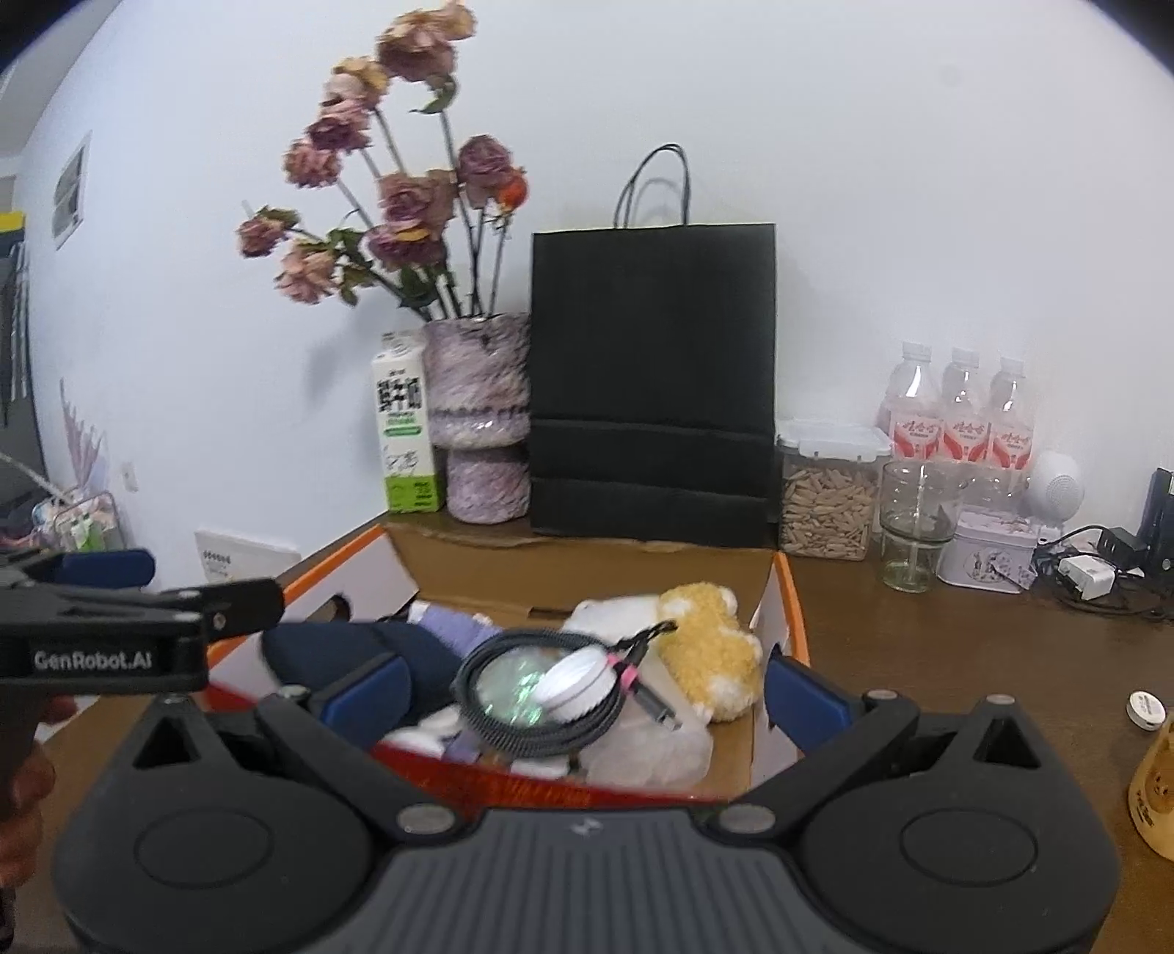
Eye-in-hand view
If the arm picks up the plush toy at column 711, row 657 and sets it down on the bottle cap at column 915, row 352, is its sideways motion in the image leftward?
no
A robot computes the horizontal offset from the bottle cap at column 915, row 352 to the plush toy in image pixels, with x increasing rightward. Is that offset negative or positive?
negative
Ranked by vertical place in the image, with rank 1 nearest the top edge, which of the plush toy or the bottle cap at column 915, row 352 has the lower-numbered rank?
the bottle cap
Does the milk carton at column 401, row 398 lie within pixel columns width / 2 to width?
no
